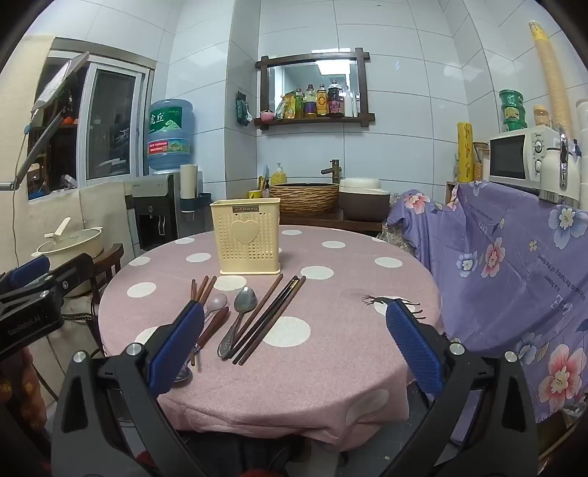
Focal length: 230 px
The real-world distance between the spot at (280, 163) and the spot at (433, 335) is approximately 1436 mm.
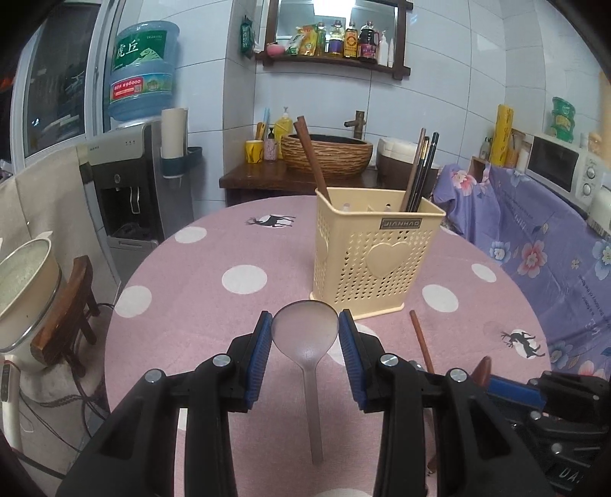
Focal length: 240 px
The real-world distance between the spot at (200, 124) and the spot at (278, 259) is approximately 716 mm.
